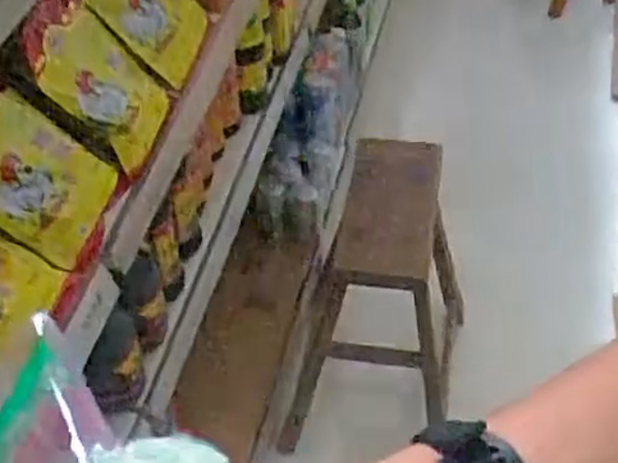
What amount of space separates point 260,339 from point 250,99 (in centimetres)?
53.1

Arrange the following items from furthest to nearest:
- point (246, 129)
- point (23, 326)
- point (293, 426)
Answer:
1. point (293, 426)
2. point (246, 129)
3. point (23, 326)

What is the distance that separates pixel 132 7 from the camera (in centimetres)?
98.1

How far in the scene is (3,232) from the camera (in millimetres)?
785

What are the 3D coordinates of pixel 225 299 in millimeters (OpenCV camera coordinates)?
(-167, 137, 1701)

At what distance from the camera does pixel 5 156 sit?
2.623ft

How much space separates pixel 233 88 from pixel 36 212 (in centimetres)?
60.2

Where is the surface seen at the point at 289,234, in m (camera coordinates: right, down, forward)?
(-0.039, 0.007, 1.731)

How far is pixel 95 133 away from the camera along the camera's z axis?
868 millimetres

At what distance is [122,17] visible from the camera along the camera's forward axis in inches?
39.07

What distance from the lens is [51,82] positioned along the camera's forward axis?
2.693 feet

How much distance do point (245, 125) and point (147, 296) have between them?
1.409ft

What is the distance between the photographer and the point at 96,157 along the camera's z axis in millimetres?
866

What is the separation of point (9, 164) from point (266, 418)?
98.5 cm

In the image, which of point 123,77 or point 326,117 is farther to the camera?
point 326,117

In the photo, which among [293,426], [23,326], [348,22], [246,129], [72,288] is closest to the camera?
[23,326]

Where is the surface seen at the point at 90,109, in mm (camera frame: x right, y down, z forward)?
(-222, -124, 856)

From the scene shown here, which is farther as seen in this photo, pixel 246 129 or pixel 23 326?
pixel 246 129

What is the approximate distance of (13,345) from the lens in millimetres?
718

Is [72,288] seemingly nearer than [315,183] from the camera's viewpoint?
Yes

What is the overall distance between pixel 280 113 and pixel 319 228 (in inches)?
11.19

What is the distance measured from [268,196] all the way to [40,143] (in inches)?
33.48

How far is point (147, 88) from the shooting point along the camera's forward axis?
3.186 ft
